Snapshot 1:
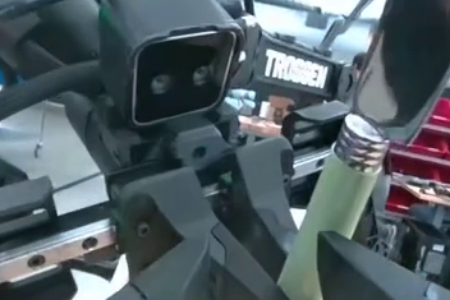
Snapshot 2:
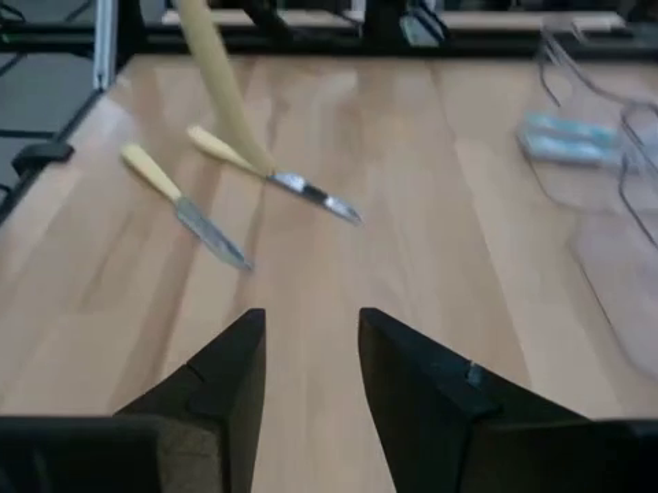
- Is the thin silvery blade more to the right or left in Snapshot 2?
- left
